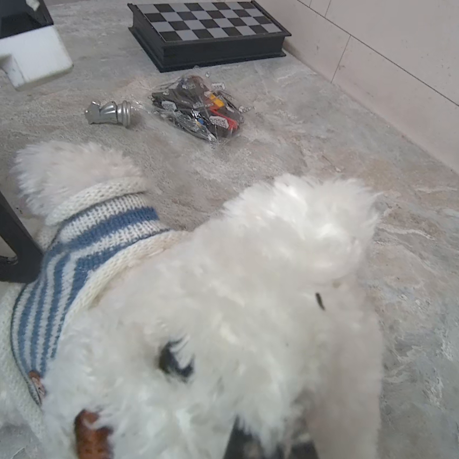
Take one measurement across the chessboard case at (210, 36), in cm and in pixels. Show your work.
Actual size: about 26.0 cm
Endpoints: (136, 38), (290, 34)
Apparent size = sqrt((290 - 136)^2 + (38 - 34)^2) = 154 px
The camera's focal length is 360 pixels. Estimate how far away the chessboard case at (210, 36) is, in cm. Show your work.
Depth = focal length * actual size / apparent size = 360 * 26.0 / 154 = 60.8 cm
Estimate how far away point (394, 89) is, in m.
0.614
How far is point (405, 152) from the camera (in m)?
0.573
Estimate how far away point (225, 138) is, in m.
0.478
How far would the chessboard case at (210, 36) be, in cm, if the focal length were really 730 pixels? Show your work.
Depth = focal length * actual size / apparent size = 730 * 26.0 / 154 = 123.2 cm
